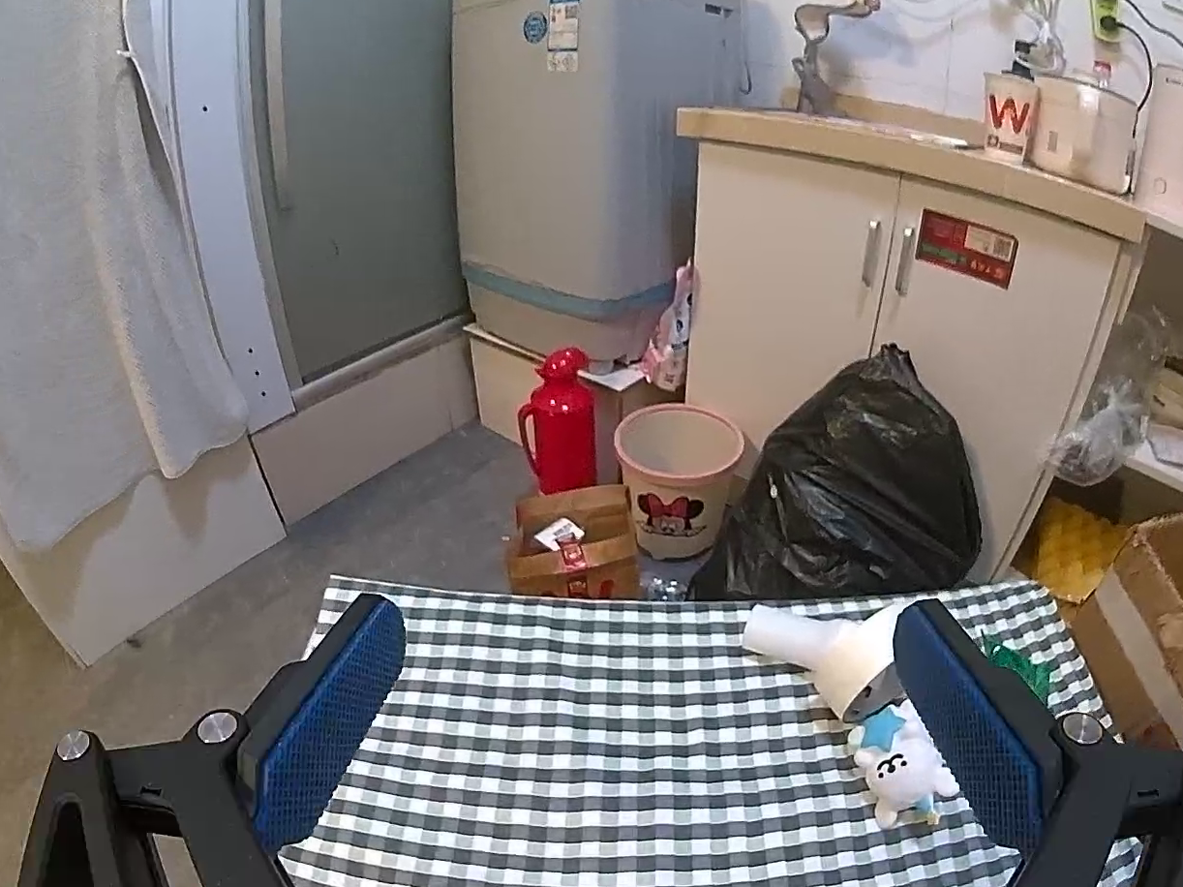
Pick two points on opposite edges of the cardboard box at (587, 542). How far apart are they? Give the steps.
Physical size ≈ 18.8 cm
Opposite edges: (506, 542), (635, 542)
Size in the image = 635 - 506 = 129 px
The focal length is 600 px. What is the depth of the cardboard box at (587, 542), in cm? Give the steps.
Distance from the camera = focal length * physical size / size in the image = 600 * 18.8 / 129 = 87.4 cm
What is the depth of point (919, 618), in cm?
9.8
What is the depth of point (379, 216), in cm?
110.8
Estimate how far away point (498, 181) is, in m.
1.091
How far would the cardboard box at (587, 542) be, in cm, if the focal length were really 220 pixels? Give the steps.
Distance from the camera = focal length * physical size / size in the image = 220 * 18.8 / 129 = 32.1 cm
